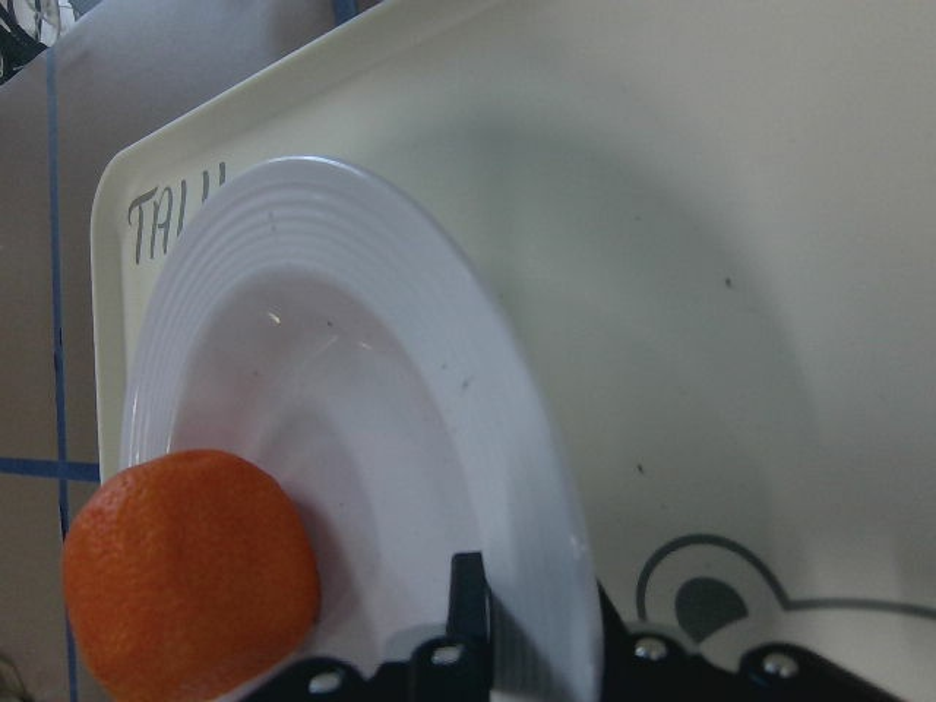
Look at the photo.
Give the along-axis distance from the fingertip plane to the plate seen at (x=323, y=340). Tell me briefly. About 1.8 in along the axis.
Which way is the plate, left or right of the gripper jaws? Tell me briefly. Easy: left.
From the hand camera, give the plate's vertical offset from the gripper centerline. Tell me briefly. A correction of 2.2 in up.
